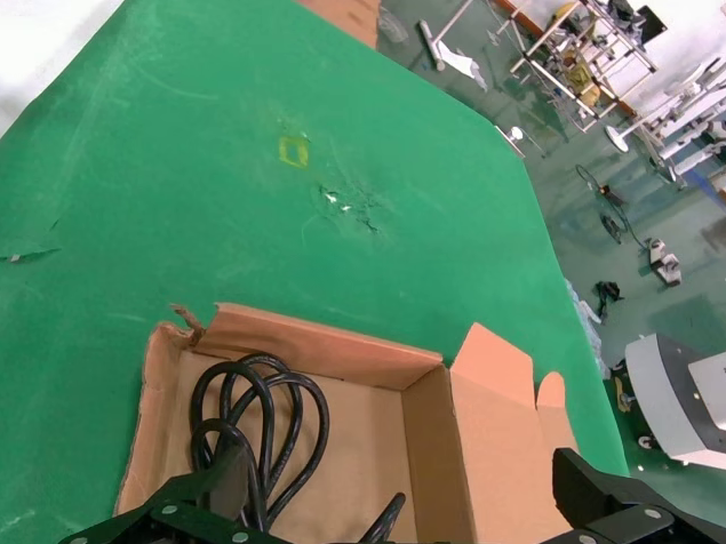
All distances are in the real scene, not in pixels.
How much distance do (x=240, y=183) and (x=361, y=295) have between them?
0.476ft

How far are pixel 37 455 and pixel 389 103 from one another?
0.551 meters

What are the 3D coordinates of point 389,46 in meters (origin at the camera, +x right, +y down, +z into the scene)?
(0.167, -1.440, 2.847)

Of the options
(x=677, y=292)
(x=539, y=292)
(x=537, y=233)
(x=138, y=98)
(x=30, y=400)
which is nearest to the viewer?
(x=30, y=400)

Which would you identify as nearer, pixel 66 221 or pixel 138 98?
pixel 66 221

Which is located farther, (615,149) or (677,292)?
(615,149)

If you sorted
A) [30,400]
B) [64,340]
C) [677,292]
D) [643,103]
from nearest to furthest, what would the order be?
1. [30,400]
2. [64,340]
3. [677,292]
4. [643,103]

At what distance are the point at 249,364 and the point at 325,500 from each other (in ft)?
0.337

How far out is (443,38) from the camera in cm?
347.1

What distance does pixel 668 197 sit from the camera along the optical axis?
4.851 m

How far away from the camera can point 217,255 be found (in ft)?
1.119

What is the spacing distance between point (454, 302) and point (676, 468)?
7.911 feet

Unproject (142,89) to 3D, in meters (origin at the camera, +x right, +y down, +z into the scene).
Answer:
(-0.186, -0.154, 0.377)

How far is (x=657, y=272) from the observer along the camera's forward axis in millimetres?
3435

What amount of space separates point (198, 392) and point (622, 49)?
17.326ft

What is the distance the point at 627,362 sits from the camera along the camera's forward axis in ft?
6.743

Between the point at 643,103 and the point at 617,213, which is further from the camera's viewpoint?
the point at 643,103

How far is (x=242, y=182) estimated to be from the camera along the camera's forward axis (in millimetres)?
394

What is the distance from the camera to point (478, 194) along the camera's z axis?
24.93 inches

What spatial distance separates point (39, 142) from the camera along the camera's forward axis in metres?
0.275

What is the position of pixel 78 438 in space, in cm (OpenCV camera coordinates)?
(-14.9, 8.7, 23.3)

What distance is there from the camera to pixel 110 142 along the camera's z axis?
33.5cm

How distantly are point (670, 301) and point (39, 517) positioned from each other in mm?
3914
